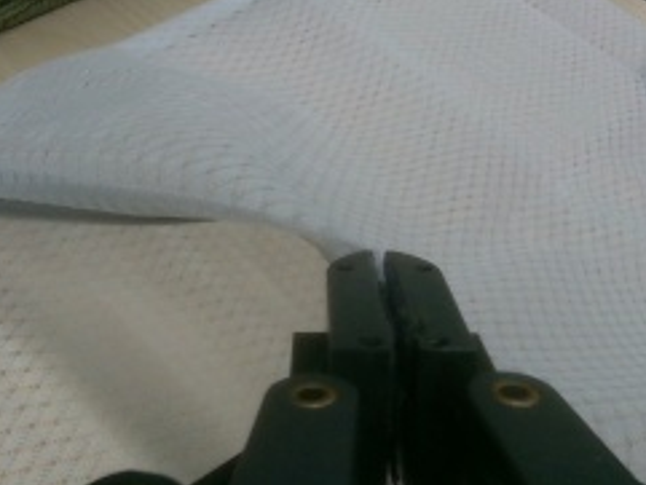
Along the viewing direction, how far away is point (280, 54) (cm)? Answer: ~28.9 cm
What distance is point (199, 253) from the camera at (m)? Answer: ~0.218 m
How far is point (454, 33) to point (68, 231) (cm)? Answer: ~23.1 cm
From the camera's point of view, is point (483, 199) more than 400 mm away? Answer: No
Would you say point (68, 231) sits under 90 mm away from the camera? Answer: No
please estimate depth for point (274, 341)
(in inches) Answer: ~7.9 in
